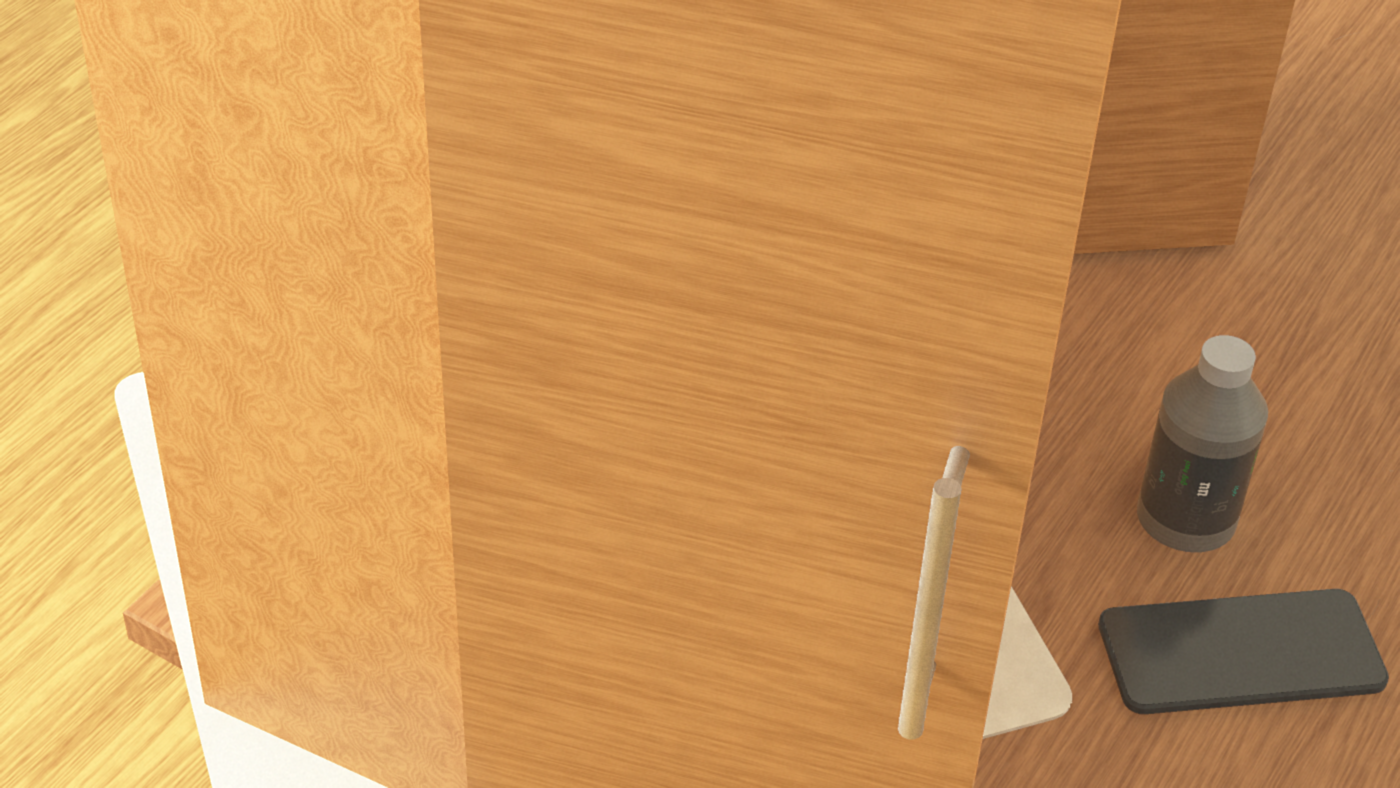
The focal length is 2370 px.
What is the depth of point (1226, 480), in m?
1.372
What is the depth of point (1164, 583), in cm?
139.6
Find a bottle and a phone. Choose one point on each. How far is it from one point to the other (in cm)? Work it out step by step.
Bottle: pixel (1204, 450), depth ≈ 135.5 cm
Phone: pixel (1241, 651), depth ≈ 135.0 cm
Offset across the image ≈ 11.6 cm
Depth offset = 135.5 - 135.0 = 0.5 cm
Straight-line distance = sqrt(offset across the image^2 + depth offset^2) = sqrt(11.6^2 + 0.5^2) = 11.6 cm
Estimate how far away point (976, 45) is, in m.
0.816
